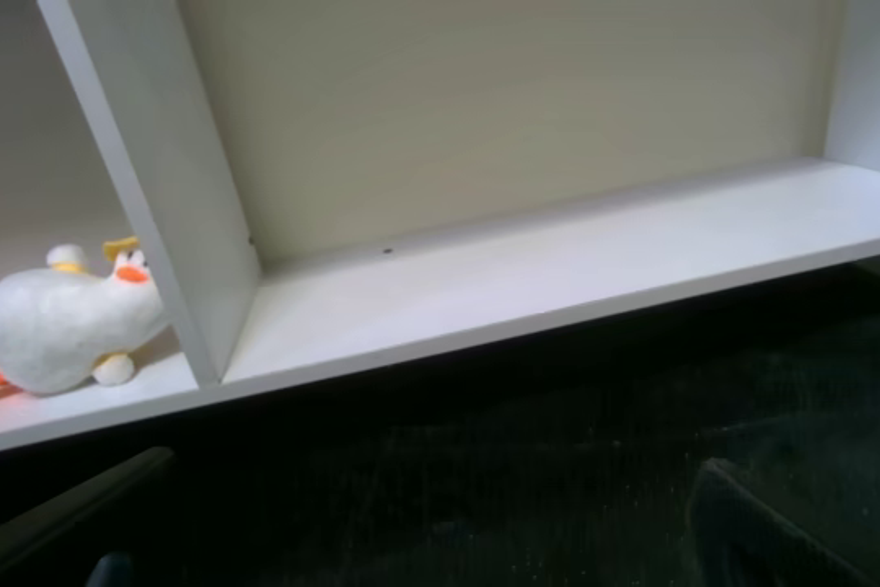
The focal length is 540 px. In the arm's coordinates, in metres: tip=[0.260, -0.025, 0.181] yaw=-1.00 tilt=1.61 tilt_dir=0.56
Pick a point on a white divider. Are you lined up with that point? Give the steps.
White divider: at (119, 38)
Going straight down, the gripper lands: below the picture
Offset right in the picture ≈ -0.148 m
Offset up in the picture ≈ 0.223 m
Picture right, in the arm's axes = (cos(yaw), sin(yaw)) = (cos(-1.00), sin(-1.00)) = (0.540, -0.841)
Picture up, in the arm's axes = (-sin(yaw), cos(yaw)) = (0.841, 0.540)
Move = offset right * picture right + offset up * picture up = -0.148 * (0.540, -0.841) + 0.223 * (0.841, 0.540) = (0.108, 0.245) m
Goal = tip + move = (0.260, -0.025) + (0.108, 0.245) = (0.368, 0.220) m
Distance to move = sqrt(0.108^2 + 0.245^2) = 0.268 m
Lined up (within 0.02 m)? 0.268 >= 0.02, so no
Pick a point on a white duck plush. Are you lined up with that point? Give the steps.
White duck plush: at (66, 320)
Going straight down, the gripper lands: below the picture
Offset right in the picture ≈ -0.229 m
Offset up in the picture ≈ 0.192 m
Picture right, in the arm's axes = (cos(yaw), sin(yaw)) = (cos(-1.00), sin(-1.00)) = (0.540, -0.841)
Picture up, in the arm's axes = (-sin(yaw), cos(yaw)) = (0.841, 0.540)
Move = offset right * picture right + offset up * picture up = -0.229 * (0.540, -0.841) + 0.192 * (0.841, 0.540) = (0.038, 0.296) m
Goal = tip + move = (0.260, -0.025) + (0.038, 0.296) = (0.298, 0.271) m
Distance to move = sqrt(0.038^2 + 0.296^2) = 0.298 m
Lined up (within 0.02 m)? 0.298 >= 0.02, so no
